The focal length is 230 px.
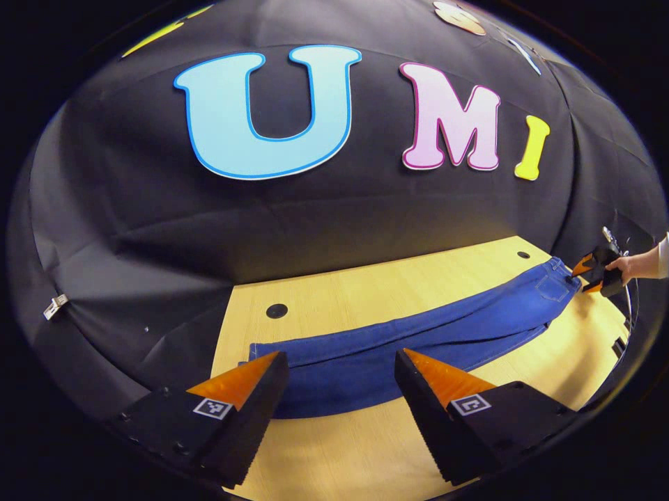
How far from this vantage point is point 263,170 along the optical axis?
35.4cm

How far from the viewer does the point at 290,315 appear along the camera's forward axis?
0.489m

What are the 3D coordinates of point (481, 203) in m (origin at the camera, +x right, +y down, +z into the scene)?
(0.429, -0.160, 0.540)

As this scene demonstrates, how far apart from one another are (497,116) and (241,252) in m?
0.792

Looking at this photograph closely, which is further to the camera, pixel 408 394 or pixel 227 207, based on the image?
pixel 227 207

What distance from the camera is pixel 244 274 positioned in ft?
1.772

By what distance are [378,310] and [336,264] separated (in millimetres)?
179

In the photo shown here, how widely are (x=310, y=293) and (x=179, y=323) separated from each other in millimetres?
412

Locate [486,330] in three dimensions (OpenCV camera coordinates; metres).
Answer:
(0.324, 0.191, 0.365)

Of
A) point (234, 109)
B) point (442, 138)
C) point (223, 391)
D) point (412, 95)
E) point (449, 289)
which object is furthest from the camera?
point (449, 289)

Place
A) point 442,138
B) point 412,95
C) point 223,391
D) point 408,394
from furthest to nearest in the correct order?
point 442,138, point 412,95, point 408,394, point 223,391

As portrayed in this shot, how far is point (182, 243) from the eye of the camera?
0.408 meters

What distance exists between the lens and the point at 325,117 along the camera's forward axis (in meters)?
0.316

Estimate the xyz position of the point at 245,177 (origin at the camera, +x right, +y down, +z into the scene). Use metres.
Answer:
(-0.157, -0.148, 0.353)

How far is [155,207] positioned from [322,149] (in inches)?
13.81

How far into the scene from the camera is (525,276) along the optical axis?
49.3cm

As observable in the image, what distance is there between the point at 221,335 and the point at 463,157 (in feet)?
2.427

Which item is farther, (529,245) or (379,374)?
(529,245)

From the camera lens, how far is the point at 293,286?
0.587 metres

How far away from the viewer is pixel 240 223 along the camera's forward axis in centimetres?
42.3

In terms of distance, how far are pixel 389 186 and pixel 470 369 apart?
44.6 cm

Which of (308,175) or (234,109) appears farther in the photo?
(308,175)

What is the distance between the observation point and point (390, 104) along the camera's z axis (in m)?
0.324
